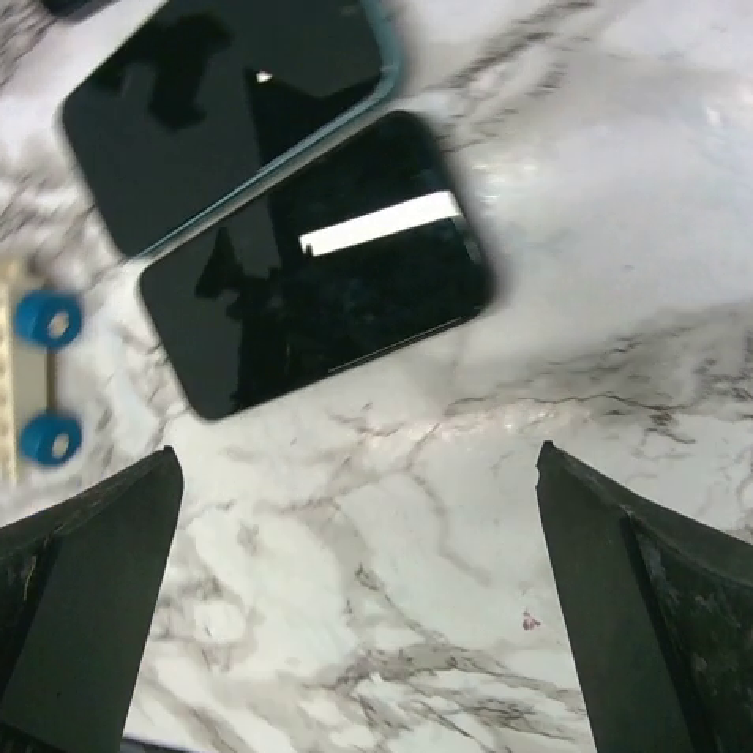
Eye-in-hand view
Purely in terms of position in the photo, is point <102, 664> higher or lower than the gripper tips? lower
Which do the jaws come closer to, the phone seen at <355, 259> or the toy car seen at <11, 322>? the phone
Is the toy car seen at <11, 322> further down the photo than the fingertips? no
